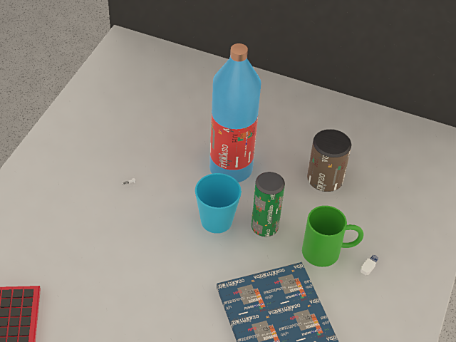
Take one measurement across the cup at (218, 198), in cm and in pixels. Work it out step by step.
Actual size ≈ 11.3 cm
Edges: (218, 173), (218, 233)
Apparent size = 233 − 173 = 60 px
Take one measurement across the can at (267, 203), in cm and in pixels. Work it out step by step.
Actual size ≈ 5.1 cm
Edges: (254, 202), (281, 205)
Apparent size = √((281 − 254)² + (205 − 202)²) = 27 px
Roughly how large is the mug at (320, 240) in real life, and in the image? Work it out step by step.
Actual size ≈ 11.0 cm
Edges: (304, 257), (345, 216)
Apparent size = √((345 − 304)² + (257 − 216)²) = 58 px
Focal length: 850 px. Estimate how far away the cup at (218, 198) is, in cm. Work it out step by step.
Distance from the camera = focal length × actual size / apparent size = 850 × 11.3 / 60 = 160.1 cm
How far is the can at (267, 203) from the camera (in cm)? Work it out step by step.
Distance from the camera = focal length × actual size / apparent size = 850 × 5.1 / 27 = 160.6 cm
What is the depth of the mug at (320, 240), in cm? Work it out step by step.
Distance from the camera = focal length × actual size / apparent size = 850 × 11.0 / 58 = 161.2 cm
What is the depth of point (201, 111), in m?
1.815
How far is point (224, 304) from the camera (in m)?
1.483
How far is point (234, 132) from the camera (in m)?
1.575
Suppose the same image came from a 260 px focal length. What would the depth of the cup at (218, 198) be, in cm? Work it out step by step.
Distance from the camera = focal length × actual size / apparent size = 260 × 11.3 / 60 = 49.0 cm
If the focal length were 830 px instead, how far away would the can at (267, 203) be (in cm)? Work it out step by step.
Distance from the camera = focal length × actual size / apparent size = 830 × 5.1 / 27 = 156.8 cm
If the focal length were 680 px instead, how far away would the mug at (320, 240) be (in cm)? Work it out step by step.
Distance from the camera = focal length × actual size / apparent size = 680 × 11.0 / 58 = 129.0 cm
